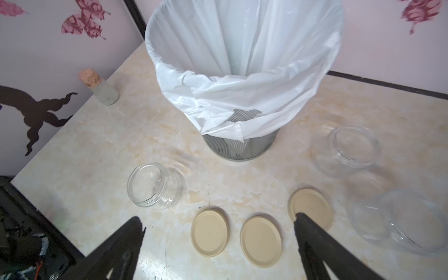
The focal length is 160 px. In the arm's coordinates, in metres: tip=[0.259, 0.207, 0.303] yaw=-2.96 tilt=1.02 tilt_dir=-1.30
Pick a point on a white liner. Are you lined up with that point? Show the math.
White liner: pixel (242, 60)
Where the gripper would land if lowered vertically: (238, 235)
Error right in the picture ≈ 0.036 m
Error up in the picture ≈ 0.330 m
Picture right, in the arm's axes = (cos(yaw), sin(yaw)) = (cos(-2.96), sin(-2.96)) = (-0.984, -0.181)
Picture up, in the arm's axes = (-sin(yaw), cos(yaw)) = (0.181, -0.984)
Move = error right × picture right + error up × picture up = 0.036 × (-0.984, -0.181) + 0.330 × (0.181, -0.984) = (0.024, -0.331) m
Goal = tip + move = (0.259, 0.207) + (0.024, -0.331) = (0.283, -0.124) m
Length of the move = √(0.024² + (-0.331)²) = 0.332 m
Lined up (within 0.02 m)? 0.332 ≥ 0.02, so no
